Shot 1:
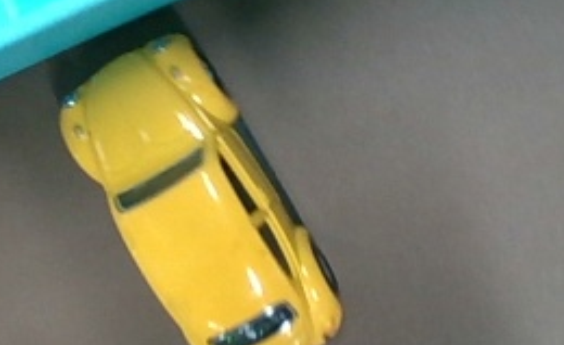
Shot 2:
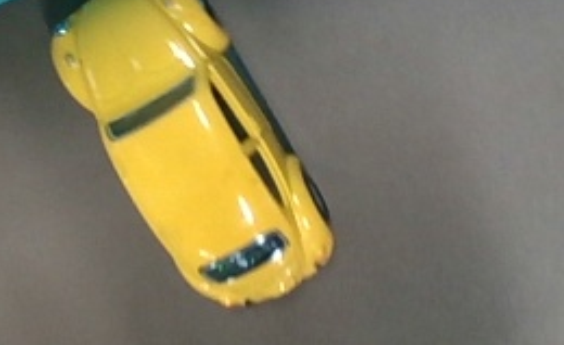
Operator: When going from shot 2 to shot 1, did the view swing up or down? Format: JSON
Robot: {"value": "up"}
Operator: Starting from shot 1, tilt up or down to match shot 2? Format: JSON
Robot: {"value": "down"}
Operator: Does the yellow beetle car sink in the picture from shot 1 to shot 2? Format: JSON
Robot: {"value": "no"}
